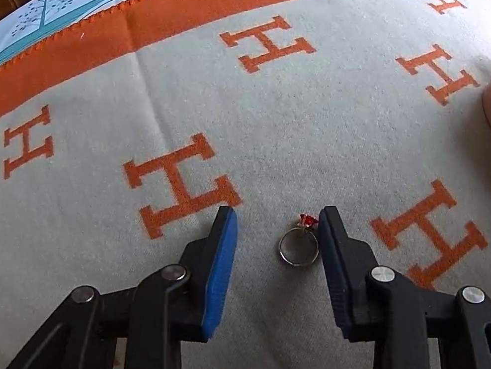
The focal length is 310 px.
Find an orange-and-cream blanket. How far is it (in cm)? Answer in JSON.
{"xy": [324, 111], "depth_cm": 16.0}
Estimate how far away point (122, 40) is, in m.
0.196
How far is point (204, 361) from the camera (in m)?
0.096
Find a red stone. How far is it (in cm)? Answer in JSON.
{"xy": [299, 245], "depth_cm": 12.2}
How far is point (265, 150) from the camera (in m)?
0.147
